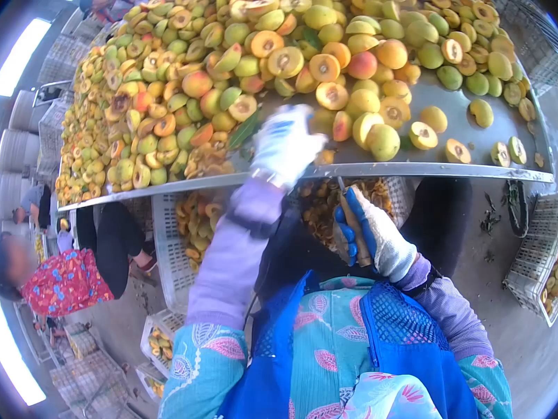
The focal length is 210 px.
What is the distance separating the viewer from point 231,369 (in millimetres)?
189

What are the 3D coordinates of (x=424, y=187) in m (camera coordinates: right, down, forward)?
(0.324, -0.052, 0.398)

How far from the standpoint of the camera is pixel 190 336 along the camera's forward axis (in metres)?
0.209

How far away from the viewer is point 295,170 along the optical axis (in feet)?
0.937

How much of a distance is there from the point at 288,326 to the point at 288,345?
0.070 feet

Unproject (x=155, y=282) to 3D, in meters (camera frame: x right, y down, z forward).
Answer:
(-0.741, 0.423, 1.064)

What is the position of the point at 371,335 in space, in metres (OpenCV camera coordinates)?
(0.087, 0.119, 0.163)

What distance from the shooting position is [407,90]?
31.3 centimetres

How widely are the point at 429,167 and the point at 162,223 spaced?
32.85 inches

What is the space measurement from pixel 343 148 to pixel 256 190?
8.59 inches

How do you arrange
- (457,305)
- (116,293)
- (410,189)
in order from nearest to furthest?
1. (457,305)
2. (410,189)
3. (116,293)

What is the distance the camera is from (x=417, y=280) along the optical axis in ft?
0.775

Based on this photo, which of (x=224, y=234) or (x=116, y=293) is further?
(x=116, y=293)

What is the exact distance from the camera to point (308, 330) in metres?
0.221

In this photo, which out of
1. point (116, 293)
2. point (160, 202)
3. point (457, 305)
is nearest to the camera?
point (457, 305)

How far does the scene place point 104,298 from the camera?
713 millimetres

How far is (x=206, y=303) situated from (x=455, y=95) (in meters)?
0.618

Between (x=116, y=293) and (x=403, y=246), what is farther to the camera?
(x=116, y=293)

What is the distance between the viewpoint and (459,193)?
12.15 inches

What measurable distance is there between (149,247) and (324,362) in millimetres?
1057

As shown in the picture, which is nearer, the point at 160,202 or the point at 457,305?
the point at 457,305

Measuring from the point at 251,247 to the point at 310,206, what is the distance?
0.514 metres

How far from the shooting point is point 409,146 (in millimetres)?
340
